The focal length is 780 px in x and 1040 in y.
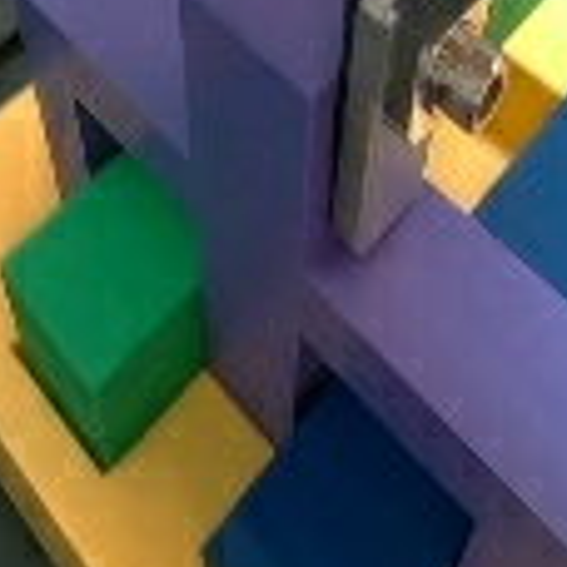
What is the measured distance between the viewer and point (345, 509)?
15.6 cm

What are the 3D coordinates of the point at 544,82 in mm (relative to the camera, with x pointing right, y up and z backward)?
(86, 50, -260)

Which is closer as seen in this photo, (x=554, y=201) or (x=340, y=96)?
(x=340, y=96)

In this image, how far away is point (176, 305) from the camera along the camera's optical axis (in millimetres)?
179

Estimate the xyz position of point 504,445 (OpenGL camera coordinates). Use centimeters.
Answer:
(3.7, -2.0, -13.1)

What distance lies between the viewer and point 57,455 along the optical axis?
0.623ft

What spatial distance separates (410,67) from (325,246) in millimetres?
38

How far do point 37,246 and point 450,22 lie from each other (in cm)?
11.2

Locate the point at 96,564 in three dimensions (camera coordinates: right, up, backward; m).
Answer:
(-0.043, -0.049, -0.177)

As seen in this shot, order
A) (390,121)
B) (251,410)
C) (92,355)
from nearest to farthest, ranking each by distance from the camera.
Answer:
1. (390,121)
2. (92,355)
3. (251,410)

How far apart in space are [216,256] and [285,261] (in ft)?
0.085

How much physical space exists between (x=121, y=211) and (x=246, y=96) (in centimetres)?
6.9

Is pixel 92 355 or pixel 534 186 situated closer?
pixel 92 355

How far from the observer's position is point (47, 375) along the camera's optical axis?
0.194 m

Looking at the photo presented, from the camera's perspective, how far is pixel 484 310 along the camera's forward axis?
5.61 inches

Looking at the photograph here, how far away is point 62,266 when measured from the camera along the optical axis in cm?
18.1

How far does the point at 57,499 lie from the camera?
7.26 inches

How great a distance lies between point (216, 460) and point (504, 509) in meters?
0.080

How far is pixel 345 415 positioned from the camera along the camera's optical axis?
0.546 ft

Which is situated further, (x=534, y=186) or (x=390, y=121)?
(x=534, y=186)

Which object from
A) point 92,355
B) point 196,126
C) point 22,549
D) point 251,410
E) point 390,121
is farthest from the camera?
point 22,549

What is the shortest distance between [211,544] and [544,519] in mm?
62

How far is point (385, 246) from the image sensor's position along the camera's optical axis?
14.8 cm
